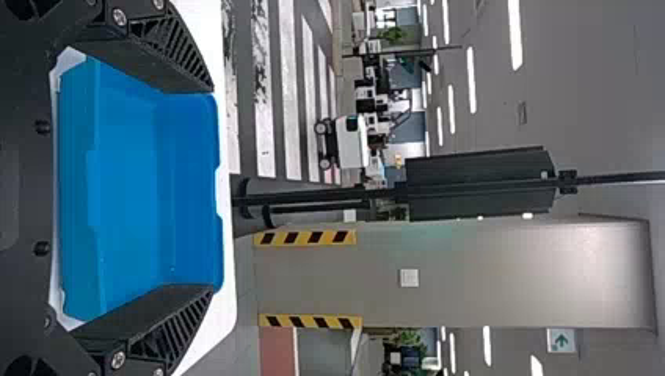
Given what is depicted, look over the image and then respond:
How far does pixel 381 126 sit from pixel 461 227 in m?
5.75

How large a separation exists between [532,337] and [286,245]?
3.01 m

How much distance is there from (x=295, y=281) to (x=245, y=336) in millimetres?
509

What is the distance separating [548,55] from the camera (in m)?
3.45

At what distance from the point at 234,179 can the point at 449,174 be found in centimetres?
145.6

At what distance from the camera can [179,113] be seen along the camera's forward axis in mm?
548

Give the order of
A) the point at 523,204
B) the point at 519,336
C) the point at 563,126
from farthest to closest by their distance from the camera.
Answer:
1. the point at 519,336
2. the point at 563,126
3. the point at 523,204

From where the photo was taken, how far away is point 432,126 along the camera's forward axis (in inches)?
312.09

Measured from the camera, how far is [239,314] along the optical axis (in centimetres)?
233.2

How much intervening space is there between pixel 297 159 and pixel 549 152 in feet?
8.81

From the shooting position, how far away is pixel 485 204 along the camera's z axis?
1726 millimetres

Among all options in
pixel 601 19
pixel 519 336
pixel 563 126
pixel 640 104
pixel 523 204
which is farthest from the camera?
pixel 519 336

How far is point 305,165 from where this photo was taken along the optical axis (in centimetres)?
420.2

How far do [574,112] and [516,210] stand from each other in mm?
1892

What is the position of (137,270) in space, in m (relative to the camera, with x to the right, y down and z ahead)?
(-0.284, 0.119, 0.479)

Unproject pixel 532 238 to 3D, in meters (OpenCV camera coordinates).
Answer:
(1.304, 0.353, 2.268)

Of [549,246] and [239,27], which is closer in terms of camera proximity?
[549,246]

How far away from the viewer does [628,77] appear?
231.2 centimetres

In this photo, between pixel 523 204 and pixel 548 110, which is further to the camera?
pixel 548 110

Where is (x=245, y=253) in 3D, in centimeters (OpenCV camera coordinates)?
(-67.0, 48.4, 246.8)

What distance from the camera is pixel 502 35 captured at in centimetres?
477.4

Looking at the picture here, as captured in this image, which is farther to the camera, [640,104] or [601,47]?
[601,47]

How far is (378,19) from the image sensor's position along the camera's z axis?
26.113ft
